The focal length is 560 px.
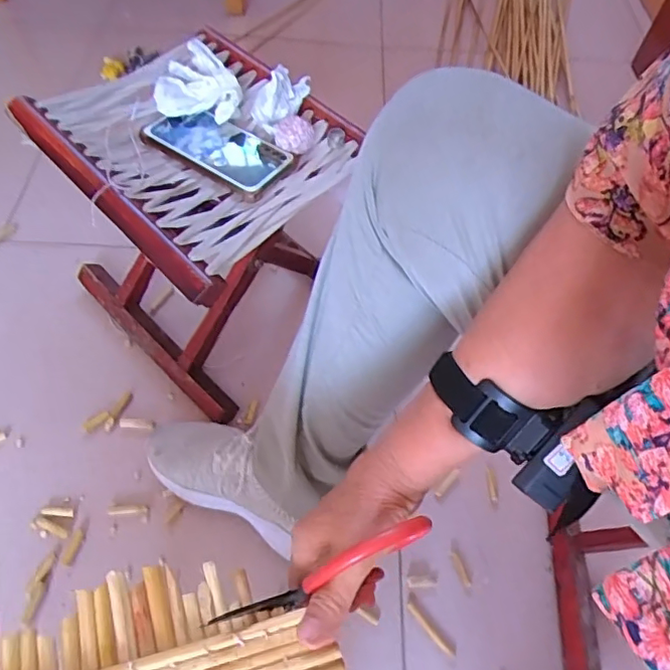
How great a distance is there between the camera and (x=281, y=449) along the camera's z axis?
56.3 cm

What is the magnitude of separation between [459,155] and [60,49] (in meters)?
1.155

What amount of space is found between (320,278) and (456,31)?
106.1 centimetres

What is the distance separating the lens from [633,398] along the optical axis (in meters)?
0.190

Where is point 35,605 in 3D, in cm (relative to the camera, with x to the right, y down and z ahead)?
(-31.8, 28.7, 60.1)

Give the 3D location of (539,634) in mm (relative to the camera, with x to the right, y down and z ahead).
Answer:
(225, 330, 627)

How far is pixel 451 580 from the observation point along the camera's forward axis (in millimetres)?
663

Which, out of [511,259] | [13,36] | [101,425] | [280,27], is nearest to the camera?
[511,259]

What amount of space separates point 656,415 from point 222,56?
25.55 inches

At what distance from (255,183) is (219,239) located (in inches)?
3.20

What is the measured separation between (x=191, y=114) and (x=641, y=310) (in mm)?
503

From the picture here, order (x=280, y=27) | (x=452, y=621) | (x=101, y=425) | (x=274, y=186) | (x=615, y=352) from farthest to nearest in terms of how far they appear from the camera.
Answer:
(x=280, y=27), (x=101, y=425), (x=452, y=621), (x=274, y=186), (x=615, y=352)

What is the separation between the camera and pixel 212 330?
716 mm

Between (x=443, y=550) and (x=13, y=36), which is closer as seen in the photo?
(x=443, y=550)

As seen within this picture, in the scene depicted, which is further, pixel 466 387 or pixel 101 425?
pixel 101 425

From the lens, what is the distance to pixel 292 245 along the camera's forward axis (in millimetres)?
845

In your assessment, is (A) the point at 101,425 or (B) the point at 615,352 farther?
(A) the point at 101,425

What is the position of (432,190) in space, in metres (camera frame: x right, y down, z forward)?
(0.064, -0.095, 0.370)

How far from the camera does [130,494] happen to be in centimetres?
67.3

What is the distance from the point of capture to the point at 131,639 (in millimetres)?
327

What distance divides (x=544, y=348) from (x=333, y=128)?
1.267 ft

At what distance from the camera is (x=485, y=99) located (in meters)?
0.385

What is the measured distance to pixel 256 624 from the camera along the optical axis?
13.13 inches
